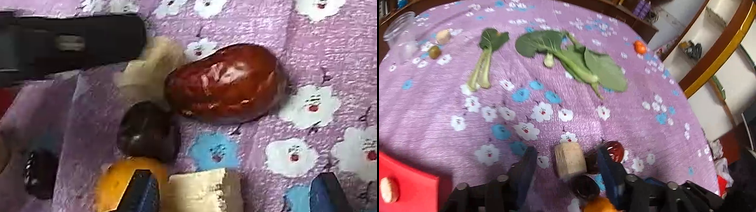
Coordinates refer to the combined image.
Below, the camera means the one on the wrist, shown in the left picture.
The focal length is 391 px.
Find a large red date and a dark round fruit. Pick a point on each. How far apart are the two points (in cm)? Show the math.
Large red date: pixel (225, 82), depth ≈ 15.3 cm
Dark round fruit: pixel (149, 130), depth ≈ 15.7 cm
Gap in the image plane ≈ 3.7 cm
Depth gap = 15.7 − 15.3 = 0.4 cm
Straight-line distance = √(gap in the image plane² + depth gap²) = √(3.7² + 0.4²) = 3.7 cm
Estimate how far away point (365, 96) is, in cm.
15.7
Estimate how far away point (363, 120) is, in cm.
15.1
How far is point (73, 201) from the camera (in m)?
0.167
